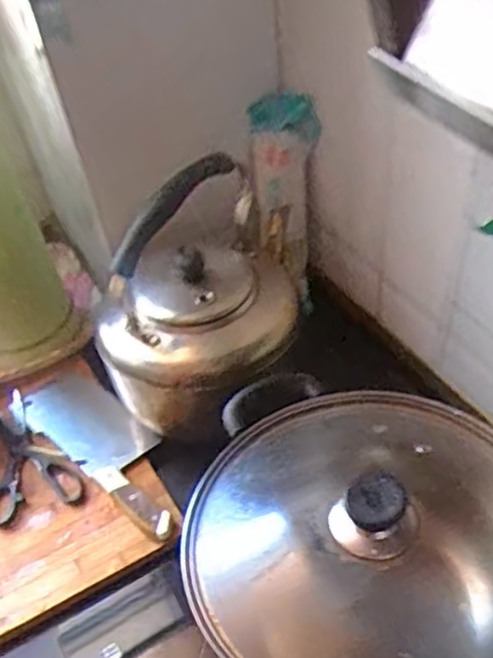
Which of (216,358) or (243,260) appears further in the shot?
(243,260)

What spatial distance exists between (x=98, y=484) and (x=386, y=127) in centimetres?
50.0

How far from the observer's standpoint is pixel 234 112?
1.272m

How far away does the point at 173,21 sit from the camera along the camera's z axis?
971mm

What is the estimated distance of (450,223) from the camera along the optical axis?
2.332ft

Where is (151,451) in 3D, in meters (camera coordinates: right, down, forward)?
(-0.119, 0.157, 0.803)

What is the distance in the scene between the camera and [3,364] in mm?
953

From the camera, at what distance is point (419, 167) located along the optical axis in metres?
0.698

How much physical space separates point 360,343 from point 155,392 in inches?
12.38

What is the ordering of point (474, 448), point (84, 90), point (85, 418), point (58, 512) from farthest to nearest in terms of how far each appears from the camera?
point (84, 90), point (85, 418), point (58, 512), point (474, 448)

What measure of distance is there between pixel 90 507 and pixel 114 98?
59.3 centimetres

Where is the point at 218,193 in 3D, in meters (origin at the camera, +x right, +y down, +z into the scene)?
(-0.029, -0.140, 0.772)

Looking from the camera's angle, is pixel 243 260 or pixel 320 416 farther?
pixel 243 260

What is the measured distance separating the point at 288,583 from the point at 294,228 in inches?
20.29

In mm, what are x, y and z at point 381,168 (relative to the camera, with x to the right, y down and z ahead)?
(150, -166, 764)

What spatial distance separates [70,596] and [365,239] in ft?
1.899

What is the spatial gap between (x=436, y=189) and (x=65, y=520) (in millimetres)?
549

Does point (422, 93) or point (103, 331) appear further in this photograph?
point (103, 331)

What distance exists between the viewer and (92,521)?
2.418 feet

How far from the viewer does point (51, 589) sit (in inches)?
26.55

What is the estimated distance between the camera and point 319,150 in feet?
2.872

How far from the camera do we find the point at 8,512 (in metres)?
0.755

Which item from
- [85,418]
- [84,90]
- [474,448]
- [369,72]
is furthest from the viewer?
[84,90]
